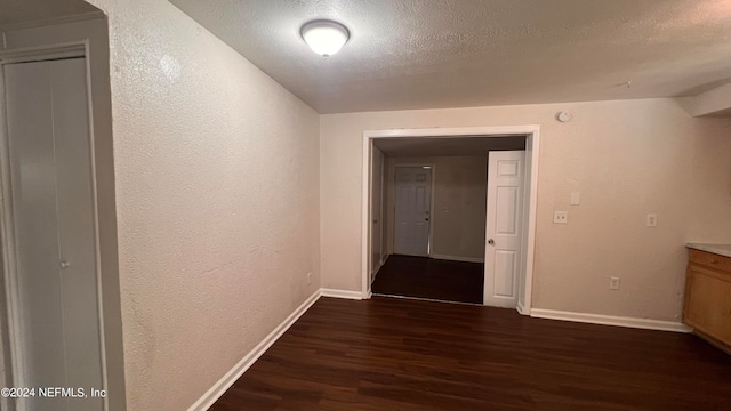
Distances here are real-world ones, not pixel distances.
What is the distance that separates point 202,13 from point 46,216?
4.34 ft

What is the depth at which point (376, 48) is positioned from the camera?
1.84m

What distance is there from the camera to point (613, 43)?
1.75m

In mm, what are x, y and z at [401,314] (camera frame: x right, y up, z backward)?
(407, -1235, -3133)

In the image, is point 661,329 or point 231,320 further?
point 661,329

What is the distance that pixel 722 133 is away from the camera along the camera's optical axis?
8.70ft

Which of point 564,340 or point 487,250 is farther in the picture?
point 487,250

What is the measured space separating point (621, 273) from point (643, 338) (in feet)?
2.03

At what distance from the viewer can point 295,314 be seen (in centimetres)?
294

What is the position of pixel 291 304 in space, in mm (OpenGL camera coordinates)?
(-768, -1030, -2885)

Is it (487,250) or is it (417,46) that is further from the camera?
(487,250)

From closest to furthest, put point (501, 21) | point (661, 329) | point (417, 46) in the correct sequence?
point (501, 21) → point (417, 46) → point (661, 329)

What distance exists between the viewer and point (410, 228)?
625 centimetres

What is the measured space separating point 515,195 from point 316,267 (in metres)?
2.62

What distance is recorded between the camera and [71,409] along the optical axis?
1.43 meters

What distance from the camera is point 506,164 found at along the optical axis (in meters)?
3.36

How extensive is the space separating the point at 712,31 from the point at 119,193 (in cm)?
326

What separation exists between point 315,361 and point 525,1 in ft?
9.05

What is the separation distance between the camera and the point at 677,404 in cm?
186

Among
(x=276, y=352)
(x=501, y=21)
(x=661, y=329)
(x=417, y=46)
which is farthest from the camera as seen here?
(x=661, y=329)

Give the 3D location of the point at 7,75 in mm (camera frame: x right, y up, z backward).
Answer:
(-1779, 644, -1375)

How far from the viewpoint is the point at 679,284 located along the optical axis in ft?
9.21

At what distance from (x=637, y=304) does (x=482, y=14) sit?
333 centimetres
